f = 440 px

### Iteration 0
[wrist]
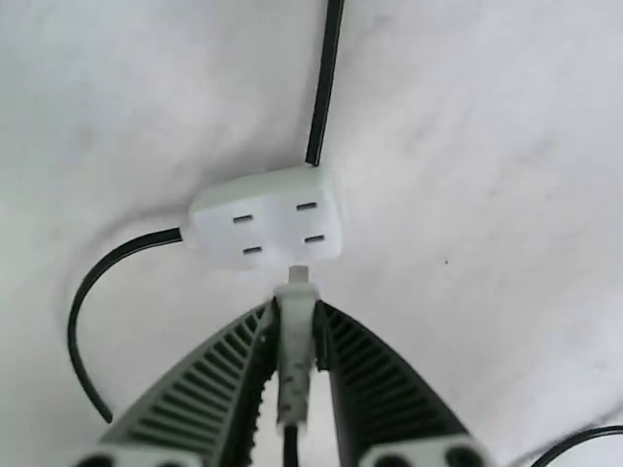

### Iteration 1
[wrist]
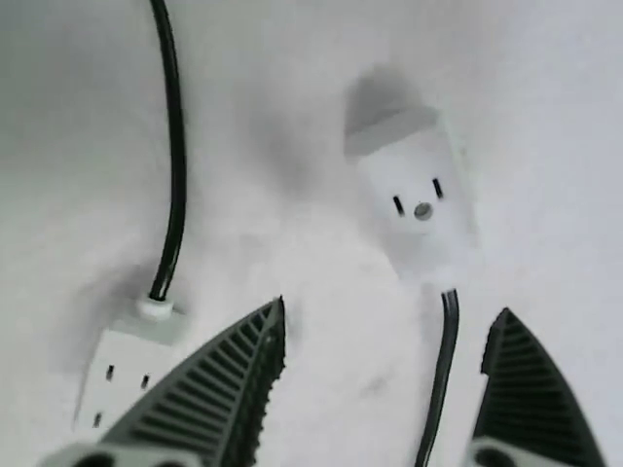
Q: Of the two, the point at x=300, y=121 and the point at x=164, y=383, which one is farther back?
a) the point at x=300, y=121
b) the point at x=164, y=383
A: a
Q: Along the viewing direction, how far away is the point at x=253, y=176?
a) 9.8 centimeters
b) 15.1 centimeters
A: b
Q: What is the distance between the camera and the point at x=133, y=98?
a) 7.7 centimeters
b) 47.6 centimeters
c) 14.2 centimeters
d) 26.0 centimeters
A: c
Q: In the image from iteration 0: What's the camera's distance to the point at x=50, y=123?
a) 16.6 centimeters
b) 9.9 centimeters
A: a
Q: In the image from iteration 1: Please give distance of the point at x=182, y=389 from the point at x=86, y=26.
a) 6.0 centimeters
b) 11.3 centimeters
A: b
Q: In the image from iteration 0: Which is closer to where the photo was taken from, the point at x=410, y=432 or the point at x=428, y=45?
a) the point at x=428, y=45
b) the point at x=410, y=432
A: b
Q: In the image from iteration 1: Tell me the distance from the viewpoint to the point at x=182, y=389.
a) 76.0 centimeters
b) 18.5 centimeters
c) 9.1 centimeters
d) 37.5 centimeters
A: c
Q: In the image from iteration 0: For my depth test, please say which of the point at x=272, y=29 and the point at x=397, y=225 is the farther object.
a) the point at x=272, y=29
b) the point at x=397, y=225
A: b
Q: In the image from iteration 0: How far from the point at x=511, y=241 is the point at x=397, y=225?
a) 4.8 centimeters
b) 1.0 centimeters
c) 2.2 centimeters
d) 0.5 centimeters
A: a
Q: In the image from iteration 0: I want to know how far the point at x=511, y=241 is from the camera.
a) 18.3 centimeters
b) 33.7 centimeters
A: a
